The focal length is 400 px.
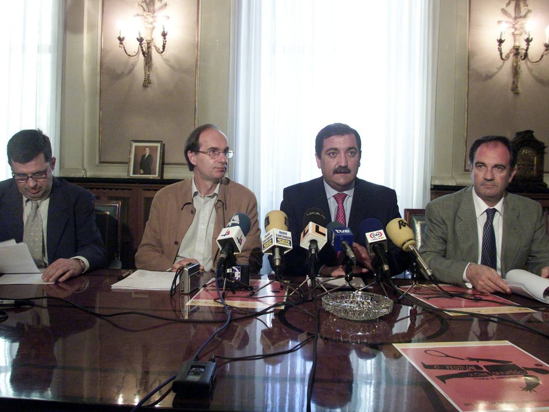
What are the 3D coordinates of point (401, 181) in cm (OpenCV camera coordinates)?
(121, -23, 385)

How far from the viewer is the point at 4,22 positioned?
4.03m

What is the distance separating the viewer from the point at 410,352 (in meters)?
0.87

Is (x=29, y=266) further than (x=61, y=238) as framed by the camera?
No

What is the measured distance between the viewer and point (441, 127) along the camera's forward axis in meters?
3.90

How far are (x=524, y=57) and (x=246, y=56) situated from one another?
104 inches

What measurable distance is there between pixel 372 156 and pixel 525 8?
79.9 inches

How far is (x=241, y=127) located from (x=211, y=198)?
175 centimetres

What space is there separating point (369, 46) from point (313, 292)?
124 inches

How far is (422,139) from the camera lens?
3.84 m

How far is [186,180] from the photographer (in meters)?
2.37

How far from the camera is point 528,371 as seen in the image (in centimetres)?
79

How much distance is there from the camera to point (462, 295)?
4.66 ft

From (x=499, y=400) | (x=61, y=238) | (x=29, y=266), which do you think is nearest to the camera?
(x=499, y=400)

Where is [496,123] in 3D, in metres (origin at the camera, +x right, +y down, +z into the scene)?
(2.15, -0.79, 3.91)

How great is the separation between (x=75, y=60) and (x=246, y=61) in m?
1.68

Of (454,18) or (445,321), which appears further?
(454,18)

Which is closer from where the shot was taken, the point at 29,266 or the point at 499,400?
the point at 499,400

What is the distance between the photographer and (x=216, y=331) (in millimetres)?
978

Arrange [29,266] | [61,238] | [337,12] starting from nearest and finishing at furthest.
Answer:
1. [29,266]
2. [61,238]
3. [337,12]

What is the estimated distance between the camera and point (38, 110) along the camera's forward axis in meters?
4.01

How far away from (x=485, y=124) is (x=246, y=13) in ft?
8.32

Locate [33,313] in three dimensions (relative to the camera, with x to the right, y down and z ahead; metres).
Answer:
(-0.68, 0.30, 1.14)
